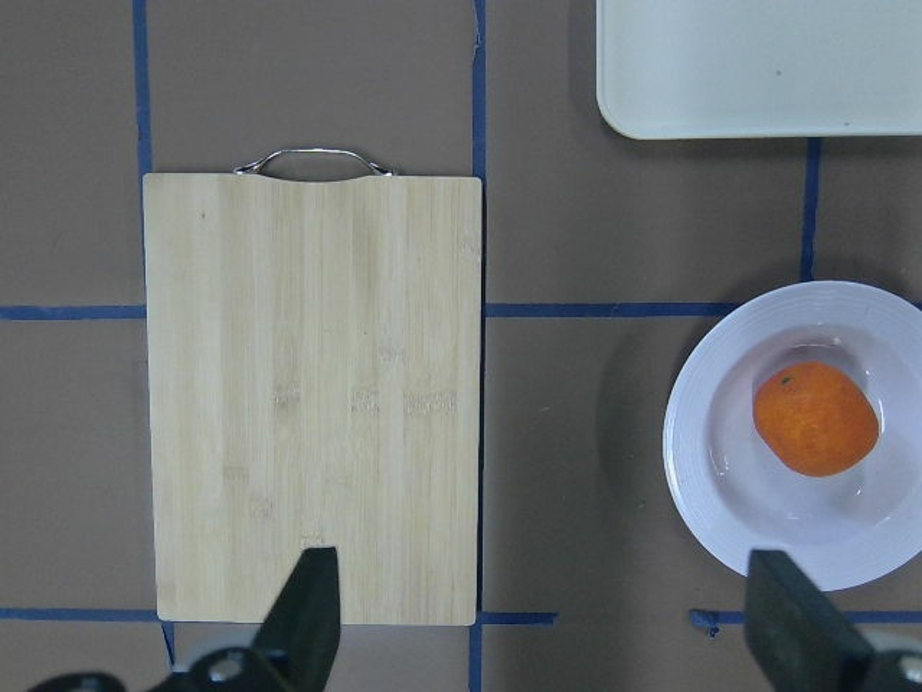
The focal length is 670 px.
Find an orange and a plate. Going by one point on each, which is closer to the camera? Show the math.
Orange: at (814, 417), depth ~ 43.4 cm
Plate: at (846, 525), depth ~ 49.7 cm
Compare the depths: 43.4 < 49.7
Closer to the camera: orange
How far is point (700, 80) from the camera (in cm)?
47.3
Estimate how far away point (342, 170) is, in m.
0.483
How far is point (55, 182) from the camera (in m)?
0.488
